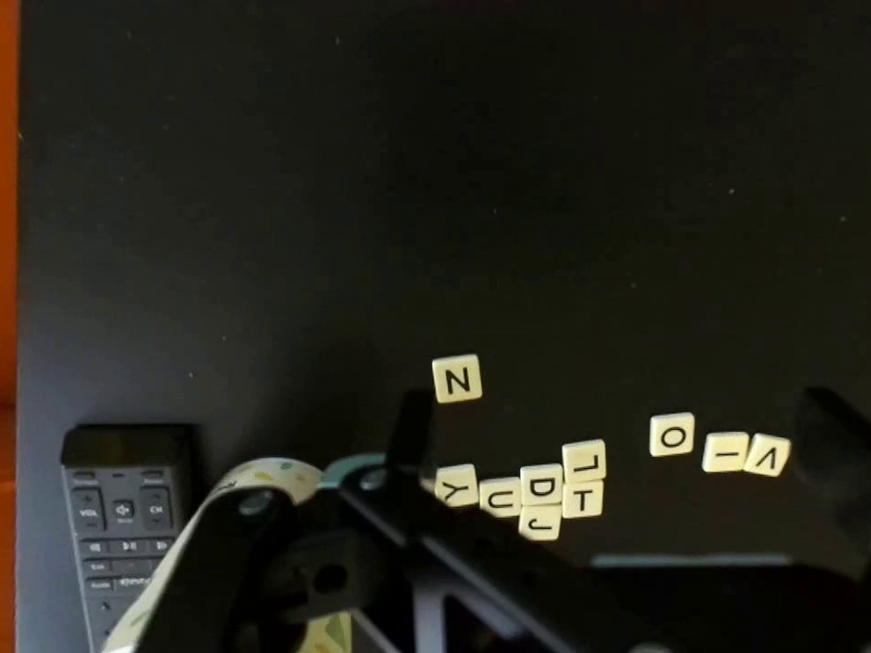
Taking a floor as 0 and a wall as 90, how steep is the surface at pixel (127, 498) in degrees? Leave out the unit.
6
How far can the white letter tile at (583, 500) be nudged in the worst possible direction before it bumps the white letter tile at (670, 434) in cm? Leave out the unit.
2.6
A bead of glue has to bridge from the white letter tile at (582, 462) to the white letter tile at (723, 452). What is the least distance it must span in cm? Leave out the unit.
4.7
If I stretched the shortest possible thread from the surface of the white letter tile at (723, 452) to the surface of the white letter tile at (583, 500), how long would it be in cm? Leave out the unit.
4.8
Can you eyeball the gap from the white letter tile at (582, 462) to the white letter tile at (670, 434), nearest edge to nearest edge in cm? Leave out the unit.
2.1
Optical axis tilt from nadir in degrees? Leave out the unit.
21
